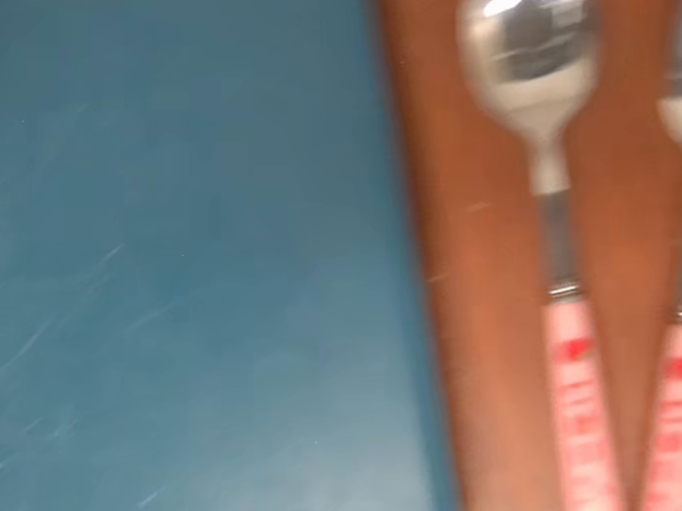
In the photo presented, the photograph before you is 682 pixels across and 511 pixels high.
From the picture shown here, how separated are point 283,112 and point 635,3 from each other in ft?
0.358

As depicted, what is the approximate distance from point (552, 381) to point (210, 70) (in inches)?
5.40

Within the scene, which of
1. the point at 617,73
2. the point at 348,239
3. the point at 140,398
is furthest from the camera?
the point at 140,398

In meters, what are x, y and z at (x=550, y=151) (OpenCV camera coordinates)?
(0.062, -0.029, 0.192)

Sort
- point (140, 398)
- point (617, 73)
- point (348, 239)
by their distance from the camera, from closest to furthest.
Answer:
point (617, 73)
point (348, 239)
point (140, 398)

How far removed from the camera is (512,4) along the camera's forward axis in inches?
7.20

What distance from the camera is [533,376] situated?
0.199 m

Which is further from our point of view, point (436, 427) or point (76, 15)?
point (76, 15)

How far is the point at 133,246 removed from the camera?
0.755 feet

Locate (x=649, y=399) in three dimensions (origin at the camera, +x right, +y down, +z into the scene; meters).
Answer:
(0.090, 0.039, 0.188)

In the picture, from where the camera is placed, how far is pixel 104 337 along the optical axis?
0.769ft

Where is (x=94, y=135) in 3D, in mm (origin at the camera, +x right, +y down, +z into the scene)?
(-76, -36, 233)

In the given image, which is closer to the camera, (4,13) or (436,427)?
(436,427)

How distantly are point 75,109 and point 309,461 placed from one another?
12.8 centimetres

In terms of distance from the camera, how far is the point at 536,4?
0.182 meters

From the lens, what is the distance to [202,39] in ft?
0.725

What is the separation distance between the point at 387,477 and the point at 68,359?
109 millimetres

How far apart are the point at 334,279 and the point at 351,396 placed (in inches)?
1.31

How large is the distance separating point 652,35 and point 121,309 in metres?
0.180

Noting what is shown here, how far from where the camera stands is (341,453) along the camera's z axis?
214 millimetres

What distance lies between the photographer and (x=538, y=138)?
7.50 inches

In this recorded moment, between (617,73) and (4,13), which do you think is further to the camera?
(4,13)

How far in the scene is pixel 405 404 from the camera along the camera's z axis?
0.207 m
